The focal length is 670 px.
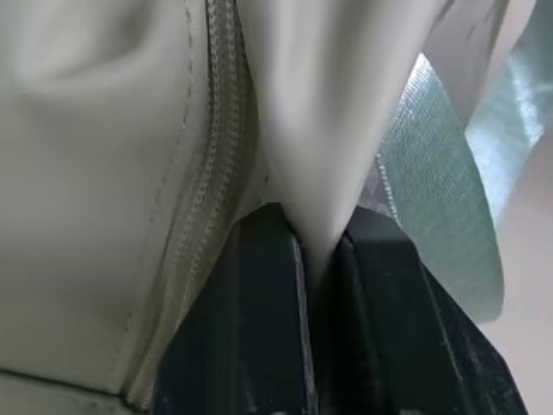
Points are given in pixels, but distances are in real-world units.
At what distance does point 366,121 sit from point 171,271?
39 millimetres

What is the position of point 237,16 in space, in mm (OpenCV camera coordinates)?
(-6, -28, 97)

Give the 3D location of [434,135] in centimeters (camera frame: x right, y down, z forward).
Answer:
(2.6, -1.2, 11.3)

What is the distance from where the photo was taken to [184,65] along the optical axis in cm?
9.9

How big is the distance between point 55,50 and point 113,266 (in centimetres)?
3.7

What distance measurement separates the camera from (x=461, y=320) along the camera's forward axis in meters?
0.070

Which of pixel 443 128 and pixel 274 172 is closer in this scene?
pixel 274 172

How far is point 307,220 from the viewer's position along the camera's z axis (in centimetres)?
8.0

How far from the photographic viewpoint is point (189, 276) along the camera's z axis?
0.337 ft

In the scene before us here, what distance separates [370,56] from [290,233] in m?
0.029

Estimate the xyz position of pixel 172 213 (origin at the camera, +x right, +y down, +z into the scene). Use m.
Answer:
(-0.016, 0.001, 0.102)

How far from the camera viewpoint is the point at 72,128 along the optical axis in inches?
4.06

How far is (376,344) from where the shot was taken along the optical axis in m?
0.066

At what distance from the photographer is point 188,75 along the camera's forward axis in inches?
3.87

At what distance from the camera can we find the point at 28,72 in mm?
106

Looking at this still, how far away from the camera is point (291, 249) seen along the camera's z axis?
0.243 ft

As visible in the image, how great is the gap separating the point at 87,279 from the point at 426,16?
66 millimetres

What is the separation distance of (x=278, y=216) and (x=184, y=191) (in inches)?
1.00

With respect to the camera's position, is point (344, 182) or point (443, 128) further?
point (443, 128)
